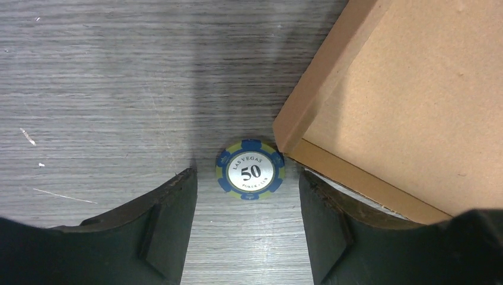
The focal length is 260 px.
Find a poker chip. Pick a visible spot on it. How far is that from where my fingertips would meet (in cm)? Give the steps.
Where the fingertips would meet: pixel (247, 175), depth ≈ 14.9 cm
Poker chip: pixel (250, 162), depth ≈ 14.2 cm
Ahead = object depth - fingertip depth = 14.2 - 14.9 = -0.7 cm
Right of the fingertips ≈ 0.2 cm
Down from the fingertips ≈ -0.7 cm
Total distance = sqrt(ahead^2 + right^2 + down^2) = sqrt((-0.7)^2 + 0.2^2 + (-0.7)^2) = 1.0 cm
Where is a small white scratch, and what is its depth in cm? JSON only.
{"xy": [35, 189], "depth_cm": 15.3}
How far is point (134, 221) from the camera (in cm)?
7.3
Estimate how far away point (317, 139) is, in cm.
14.1
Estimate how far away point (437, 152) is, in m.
0.147
